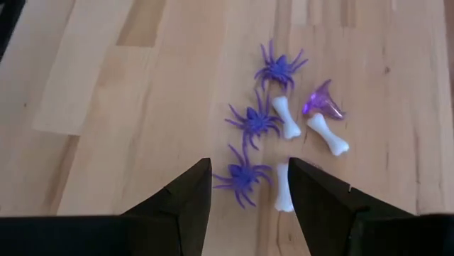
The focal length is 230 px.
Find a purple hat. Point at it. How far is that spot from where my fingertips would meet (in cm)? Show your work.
Where the fingertips would meet: pixel (253, 167), depth ≈ 10.9 cm
Purple hat: pixel (323, 104), depth ≈ 13.1 cm
Ahead = object depth − fingertip depth = 13.1 − 10.9 = 2.2 cm
Right of the fingertips ≈ 4.2 cm
Down from the fingertips ≈ -3.2 cm
Straight-line distance = √(ahead² + right² + down²) = √(2.2² + 4.2² + (-3.2)²) = 5.7 cm
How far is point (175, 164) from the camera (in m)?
0.137
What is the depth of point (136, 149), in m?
0.144
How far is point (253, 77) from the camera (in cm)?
14.3
